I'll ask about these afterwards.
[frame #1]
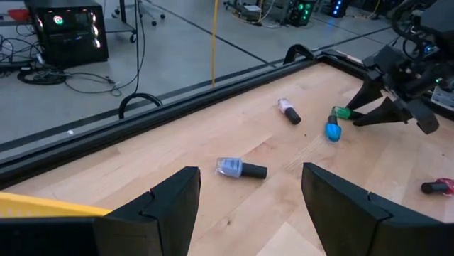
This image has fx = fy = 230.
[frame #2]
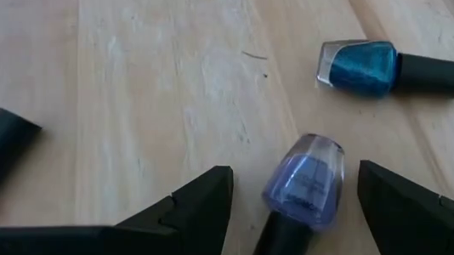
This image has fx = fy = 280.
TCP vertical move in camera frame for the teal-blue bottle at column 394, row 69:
up
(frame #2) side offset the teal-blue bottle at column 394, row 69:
right by 39mm
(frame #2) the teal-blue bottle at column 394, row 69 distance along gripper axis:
13mm
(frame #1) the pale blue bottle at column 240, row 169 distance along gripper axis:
151mm
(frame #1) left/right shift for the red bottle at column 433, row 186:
right by 274mm
